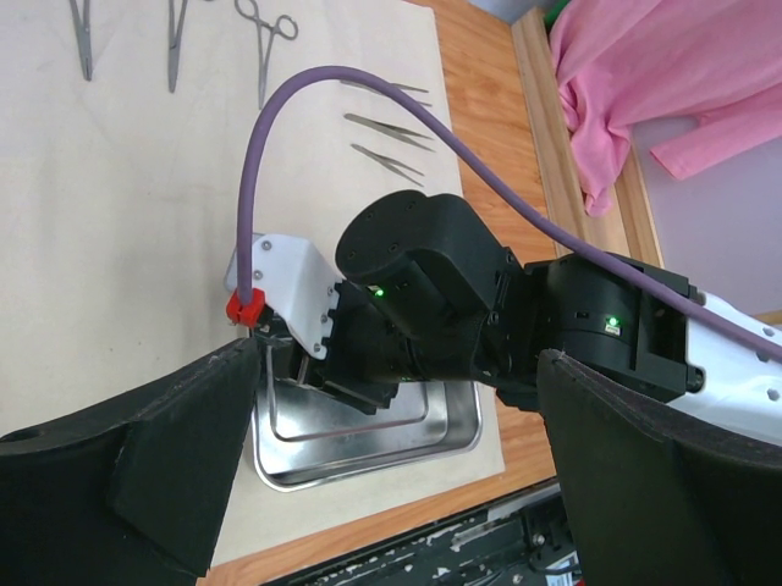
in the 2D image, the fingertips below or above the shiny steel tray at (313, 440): above
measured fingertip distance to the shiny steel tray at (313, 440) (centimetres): 30.1
